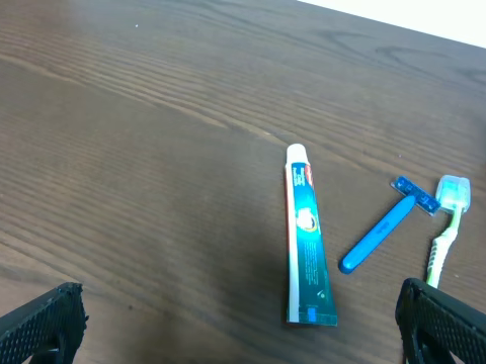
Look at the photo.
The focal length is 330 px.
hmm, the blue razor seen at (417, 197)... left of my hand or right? right
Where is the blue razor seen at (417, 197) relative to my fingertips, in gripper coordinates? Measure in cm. right 16, down 6 and forward 17
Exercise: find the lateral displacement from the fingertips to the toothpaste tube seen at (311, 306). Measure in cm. right 5
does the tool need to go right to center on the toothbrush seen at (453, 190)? yes
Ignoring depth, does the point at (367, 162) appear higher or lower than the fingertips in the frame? higher
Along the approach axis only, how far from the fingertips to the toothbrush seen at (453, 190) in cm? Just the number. 18
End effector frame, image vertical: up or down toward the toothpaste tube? down
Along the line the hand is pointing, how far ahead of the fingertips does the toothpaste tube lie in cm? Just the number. 8
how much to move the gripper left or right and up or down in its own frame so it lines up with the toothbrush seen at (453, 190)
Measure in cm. right 19 and down 6
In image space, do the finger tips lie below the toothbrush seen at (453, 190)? yes
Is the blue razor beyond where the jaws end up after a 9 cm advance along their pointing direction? yes
